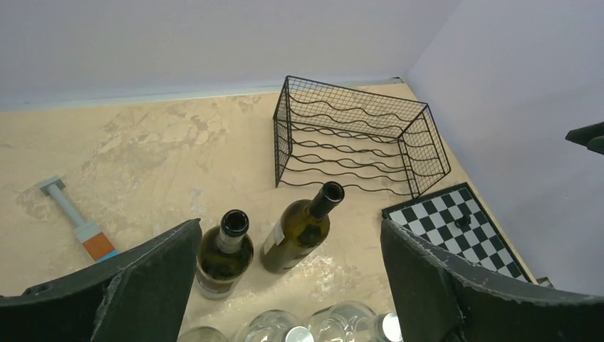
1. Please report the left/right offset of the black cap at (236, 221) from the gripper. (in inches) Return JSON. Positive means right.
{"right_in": -2.6}
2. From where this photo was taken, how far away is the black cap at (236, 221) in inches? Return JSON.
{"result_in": 12.6}
